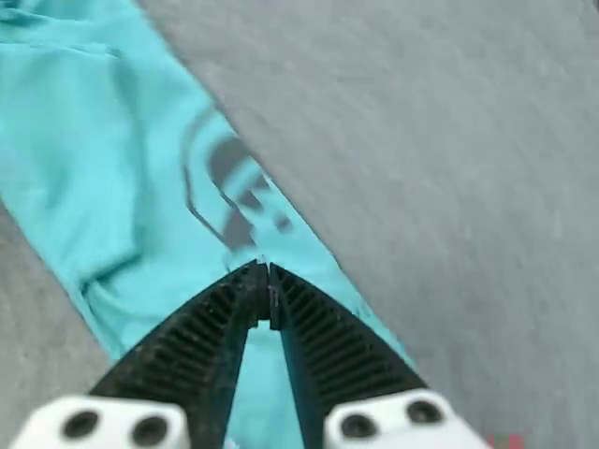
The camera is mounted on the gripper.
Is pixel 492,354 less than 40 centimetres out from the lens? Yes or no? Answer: Yes
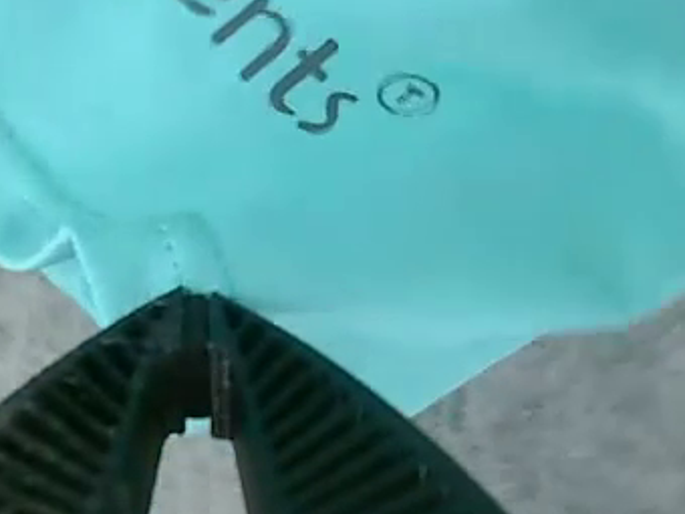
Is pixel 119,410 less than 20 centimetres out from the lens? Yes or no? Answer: Yes
